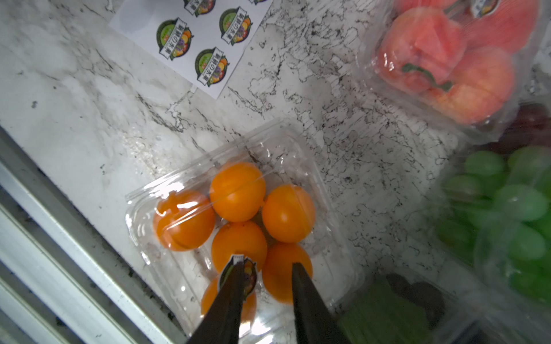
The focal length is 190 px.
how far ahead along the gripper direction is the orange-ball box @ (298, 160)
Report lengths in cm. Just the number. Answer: 6.5
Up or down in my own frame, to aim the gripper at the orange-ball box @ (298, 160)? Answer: up
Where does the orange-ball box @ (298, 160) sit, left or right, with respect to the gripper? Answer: right
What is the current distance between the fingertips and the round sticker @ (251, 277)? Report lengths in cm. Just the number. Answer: 1.0
